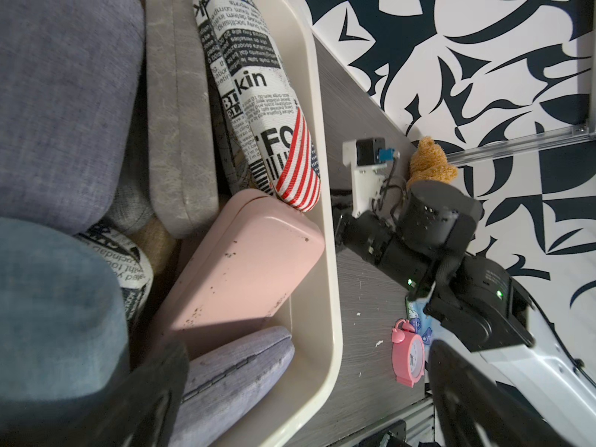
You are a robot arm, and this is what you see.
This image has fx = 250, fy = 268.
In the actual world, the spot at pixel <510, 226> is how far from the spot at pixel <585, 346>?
Approximately 31.0 centimetres
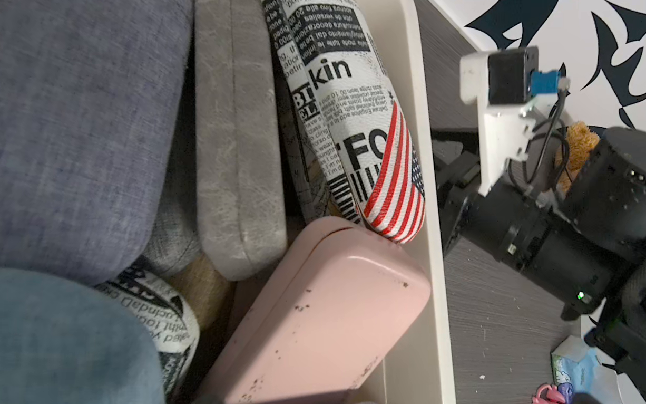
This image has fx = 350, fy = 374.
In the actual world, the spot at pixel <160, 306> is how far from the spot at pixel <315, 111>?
Approximately 10.5 centimetres
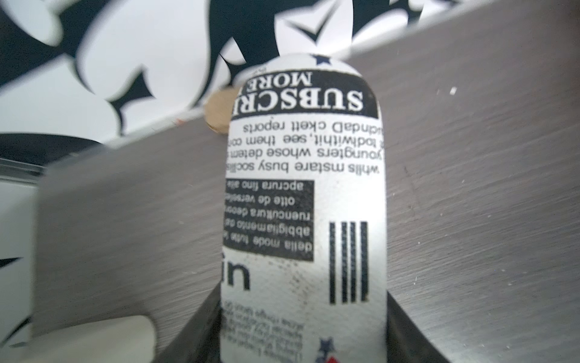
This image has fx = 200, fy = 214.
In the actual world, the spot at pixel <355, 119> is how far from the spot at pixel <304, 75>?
Approximately 2.1 centimetres
